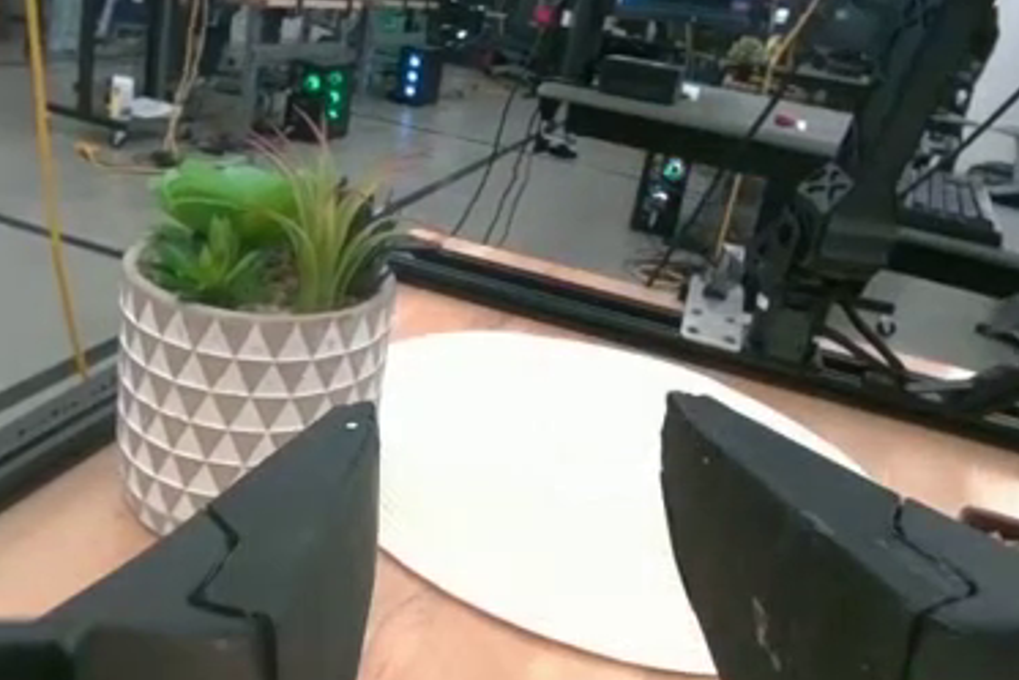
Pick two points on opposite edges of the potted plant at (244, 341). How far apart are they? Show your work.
Real span ~ 12.1 cm
Edge pixels: (122, 336), (387, 347)
Span in pixels = sqrt((387 - 122)**2 + (347 - 336)**2) = 265 px
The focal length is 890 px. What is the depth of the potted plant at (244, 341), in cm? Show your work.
Distance = focal length * real span / span in pixels = 890 * 12.1 / 265 = 40.6 cm
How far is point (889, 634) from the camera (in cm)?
6.0
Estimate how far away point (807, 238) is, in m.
0.691
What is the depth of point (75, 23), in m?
4.884
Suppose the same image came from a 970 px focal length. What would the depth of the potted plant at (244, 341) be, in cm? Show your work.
Distance = focal length * real span / span in pixels = 970 * 12.1 / 265 = 44.3 cm
